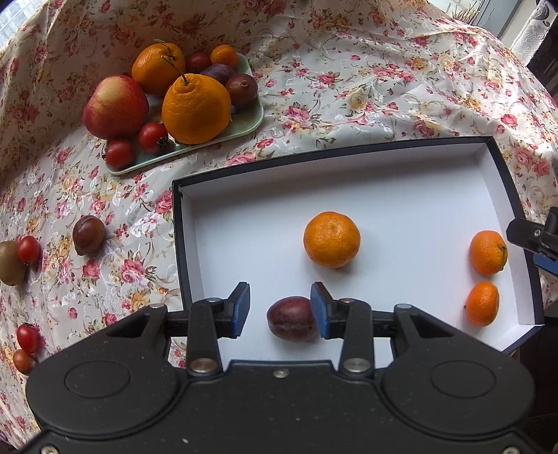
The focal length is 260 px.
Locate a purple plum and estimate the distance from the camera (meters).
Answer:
(292, 319), 0.172 meters

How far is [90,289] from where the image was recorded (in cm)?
20.6

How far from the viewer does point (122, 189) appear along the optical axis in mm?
235

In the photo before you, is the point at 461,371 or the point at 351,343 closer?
the point at 461,371

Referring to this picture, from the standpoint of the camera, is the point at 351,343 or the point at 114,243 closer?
the point at 351,343

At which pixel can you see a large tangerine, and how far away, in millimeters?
(331, 239), 180 millimeters

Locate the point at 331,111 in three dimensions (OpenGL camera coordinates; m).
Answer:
(0.053, 0.124, -0.255)

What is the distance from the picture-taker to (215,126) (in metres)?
0.22

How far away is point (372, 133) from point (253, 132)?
119 mm

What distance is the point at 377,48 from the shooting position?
0.28m

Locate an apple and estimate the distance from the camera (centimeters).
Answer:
(115, 107), 19.7 centimeters

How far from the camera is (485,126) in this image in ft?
0.77

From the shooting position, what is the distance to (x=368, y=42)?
28.1cm

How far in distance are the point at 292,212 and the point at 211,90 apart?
5.12 inches

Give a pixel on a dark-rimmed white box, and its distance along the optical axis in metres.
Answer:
[401,164], 0.231 metres

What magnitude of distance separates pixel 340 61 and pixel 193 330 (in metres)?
0.34

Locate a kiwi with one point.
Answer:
[10,258]

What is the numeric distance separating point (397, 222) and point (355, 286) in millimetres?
69

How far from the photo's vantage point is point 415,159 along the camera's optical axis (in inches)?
8.94

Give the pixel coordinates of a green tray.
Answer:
(251, 122)

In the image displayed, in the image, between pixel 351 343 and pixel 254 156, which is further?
pixel 254 156

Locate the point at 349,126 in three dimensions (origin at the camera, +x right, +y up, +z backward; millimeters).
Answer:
(66, 97, -232)

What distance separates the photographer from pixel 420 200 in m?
0.22
